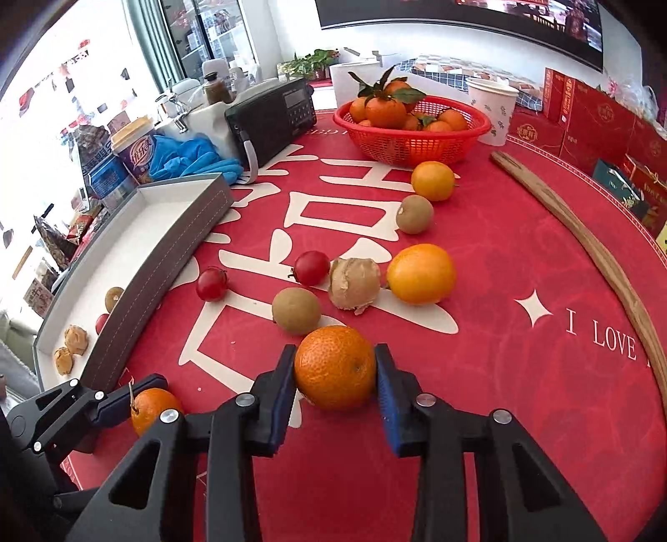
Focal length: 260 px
depth at the basket @ 417,138:
0.179 metres
the cup @ 492,109 z-depth:
0.212 metres
nearest to cam (the surface at 250,198|the tomatoes @ 311,268):
the tomatoes @ 311,268
estimated 3D distance, the kiwis @ 296,311 to the counter @ 500,259:
0.139 metres
depth at the counter @ 500,259:
0.151 metres
the kiwis @ 296,311 camera depth:
0.130 metres
the oranges @ 336,367 camera depth:
0.095 metres
camera range to the surface at 300,460:
0.102 metres
